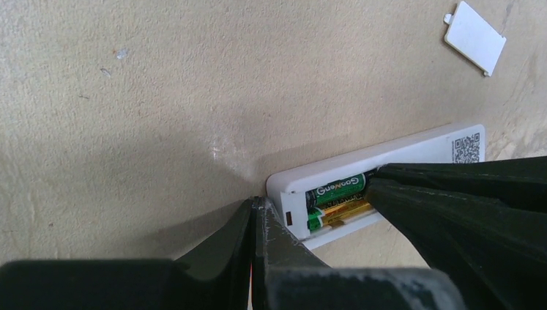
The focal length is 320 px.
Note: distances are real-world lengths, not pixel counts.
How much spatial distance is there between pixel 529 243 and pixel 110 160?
139 mm

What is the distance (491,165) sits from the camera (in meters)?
0.122

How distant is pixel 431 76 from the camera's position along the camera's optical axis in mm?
189

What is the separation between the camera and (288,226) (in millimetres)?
142

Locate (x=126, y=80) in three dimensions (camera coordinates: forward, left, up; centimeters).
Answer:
(11.0, 5.2, 2.6)

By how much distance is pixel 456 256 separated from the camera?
4.62 inches

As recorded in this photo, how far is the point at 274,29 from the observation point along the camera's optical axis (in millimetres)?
132

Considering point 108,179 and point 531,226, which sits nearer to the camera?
point 531,226

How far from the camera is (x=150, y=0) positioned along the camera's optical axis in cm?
10.7

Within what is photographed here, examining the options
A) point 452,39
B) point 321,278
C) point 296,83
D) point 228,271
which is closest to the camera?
point 321,278

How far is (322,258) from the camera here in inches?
7.46

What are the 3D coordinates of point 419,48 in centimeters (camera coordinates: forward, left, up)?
(17.6, -8.3, 6.0)

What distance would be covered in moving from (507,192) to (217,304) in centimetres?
11.5

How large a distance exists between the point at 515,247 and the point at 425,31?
0.128m

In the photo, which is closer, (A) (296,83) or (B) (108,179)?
(B) (108,179)

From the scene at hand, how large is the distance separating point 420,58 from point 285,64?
91 millimetres

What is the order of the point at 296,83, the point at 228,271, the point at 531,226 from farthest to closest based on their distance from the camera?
1. the point at 296,83
2. the point at 531,226
3. the point at 228,271

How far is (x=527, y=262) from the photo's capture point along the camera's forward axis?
0.299 ft

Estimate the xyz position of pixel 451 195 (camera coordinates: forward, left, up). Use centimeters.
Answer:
(12.0, -6.8, -1.5)

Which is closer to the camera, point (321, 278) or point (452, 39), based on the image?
point (321, 278)

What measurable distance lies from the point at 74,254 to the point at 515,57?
0.298 metres

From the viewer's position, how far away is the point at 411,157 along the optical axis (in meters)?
0.170

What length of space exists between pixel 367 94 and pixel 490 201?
0.080 meters
